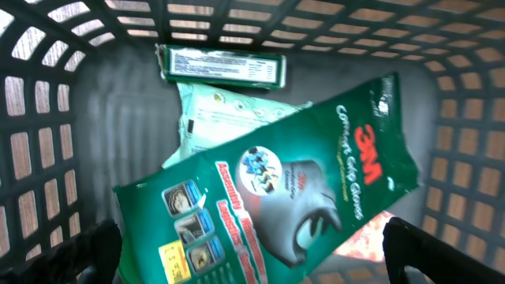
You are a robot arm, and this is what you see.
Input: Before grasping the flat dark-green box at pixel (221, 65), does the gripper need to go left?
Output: Yes
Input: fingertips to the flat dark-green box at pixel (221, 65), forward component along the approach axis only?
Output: About 13 cm
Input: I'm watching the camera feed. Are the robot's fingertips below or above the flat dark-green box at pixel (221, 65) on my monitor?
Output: Below
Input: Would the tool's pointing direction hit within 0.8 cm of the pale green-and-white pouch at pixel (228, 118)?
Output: No
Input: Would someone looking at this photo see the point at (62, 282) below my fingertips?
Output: Yes
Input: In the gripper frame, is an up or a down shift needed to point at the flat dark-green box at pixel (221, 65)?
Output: Up
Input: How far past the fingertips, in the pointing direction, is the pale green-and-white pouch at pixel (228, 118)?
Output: About 12 cm
